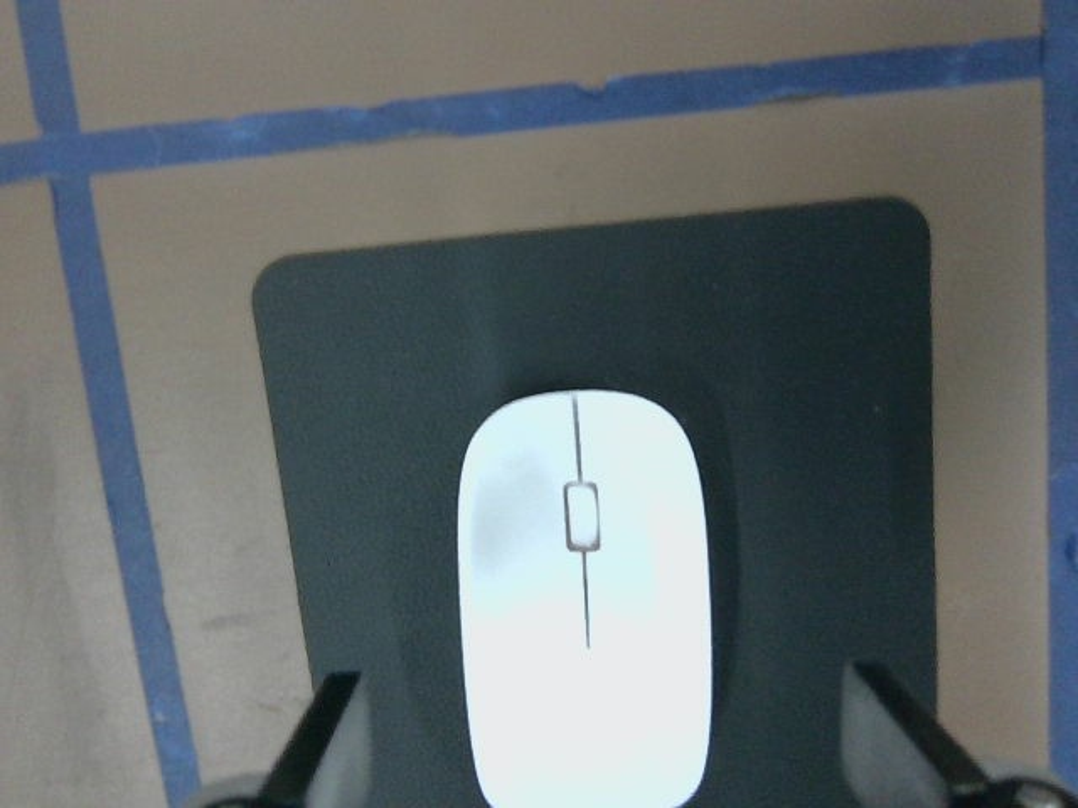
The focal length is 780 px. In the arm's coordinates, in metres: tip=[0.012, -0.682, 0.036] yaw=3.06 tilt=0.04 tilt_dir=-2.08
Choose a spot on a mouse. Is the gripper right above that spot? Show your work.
Mouse: pixel (583, 590)
Spot straight below the gripper: (589, 636)
Offset right in the picture ≈ -0.002 m
Offset up in the picture ≈ 0.012 m
Picture right, in the arm's axes = (cos(yaw), sin(yaw)) = (cos(3.06), sin(3.06)) = (-0.997, 0.082)
Picture up, in the arm's axes = (-sin(yaw), cos(yaw)) = (-0.082, -0.997)
Move = offset right * picture right + offset up * picture up = -0.002 * (-0.997, 0.082) + 0.012 * (-0.082, -0.997) = (0.001, -0.012) m
Goal = tip + move = (0.012, -0.682) + (0.001, -0.012) = (0.013, -0.694) m
Distance to move = sqrt(0.001^2 + (-0.012)^2) = 0.012 m
Lined up (within 0.02 m)? 0.012 < 0.02, so yes
